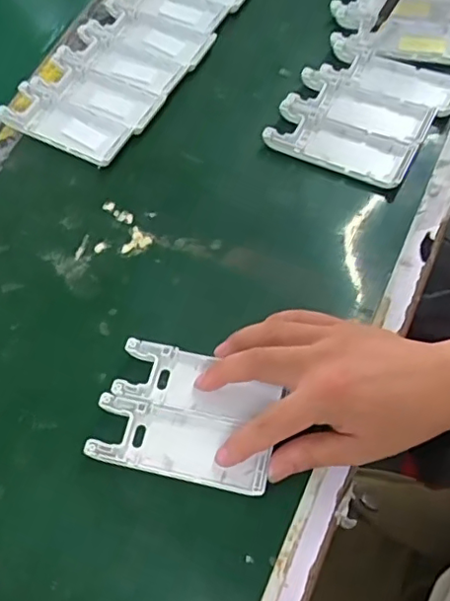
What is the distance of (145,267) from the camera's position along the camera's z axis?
0.409 m

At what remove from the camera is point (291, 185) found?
17.67 inches

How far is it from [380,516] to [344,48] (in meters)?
0.366

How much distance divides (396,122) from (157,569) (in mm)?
363

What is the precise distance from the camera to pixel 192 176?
45.8 centimetres

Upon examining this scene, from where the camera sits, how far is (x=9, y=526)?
1.007 ft

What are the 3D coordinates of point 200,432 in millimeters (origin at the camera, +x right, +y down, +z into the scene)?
(-15, 80, 342)

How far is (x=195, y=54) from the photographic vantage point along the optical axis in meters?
0.503

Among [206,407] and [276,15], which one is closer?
[206,407]

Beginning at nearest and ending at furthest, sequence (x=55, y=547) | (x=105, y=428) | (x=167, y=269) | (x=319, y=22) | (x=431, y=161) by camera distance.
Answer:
(x=55, y=547)
(x=105, y=428)
(x=167, y=269)
(x=431, y=161)
(x=319, y=22)

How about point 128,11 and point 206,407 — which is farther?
point 128,11

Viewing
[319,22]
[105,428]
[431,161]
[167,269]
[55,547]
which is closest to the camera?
[55,547]

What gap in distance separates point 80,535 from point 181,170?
0.911 ft

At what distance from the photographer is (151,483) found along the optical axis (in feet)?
1.067

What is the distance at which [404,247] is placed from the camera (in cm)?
41.6

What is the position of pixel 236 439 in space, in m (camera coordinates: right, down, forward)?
(0.005, 0.079, 0.323)

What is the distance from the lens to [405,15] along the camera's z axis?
0.525 m

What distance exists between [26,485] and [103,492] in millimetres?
46

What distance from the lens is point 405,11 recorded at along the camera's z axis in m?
0.529

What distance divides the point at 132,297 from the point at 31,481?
13.7 cm

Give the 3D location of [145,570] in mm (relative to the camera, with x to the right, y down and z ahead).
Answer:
(-43, 147, 301)

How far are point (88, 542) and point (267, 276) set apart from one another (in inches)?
8.18

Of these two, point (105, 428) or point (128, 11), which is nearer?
point (105, 428)
